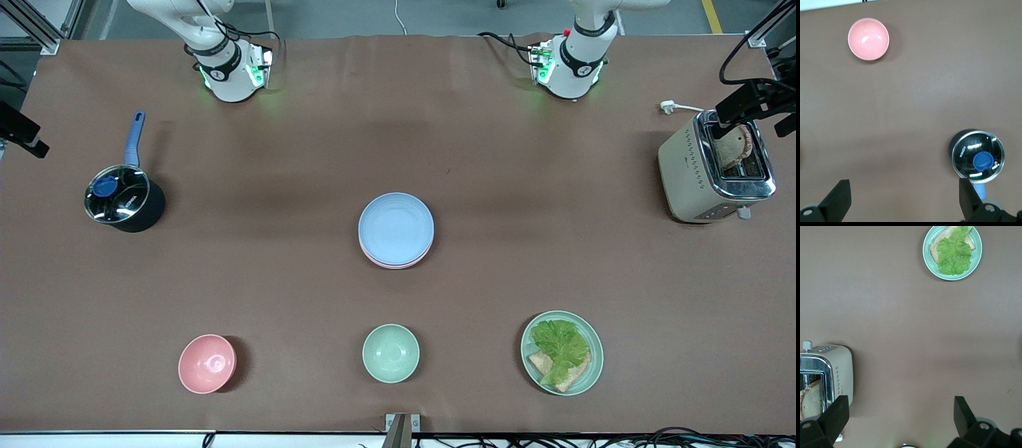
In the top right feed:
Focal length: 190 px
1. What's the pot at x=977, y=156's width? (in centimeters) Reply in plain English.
Approximately 17.3 cm.
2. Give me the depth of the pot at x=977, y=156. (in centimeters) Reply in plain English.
Estimated at 56.0 cm.
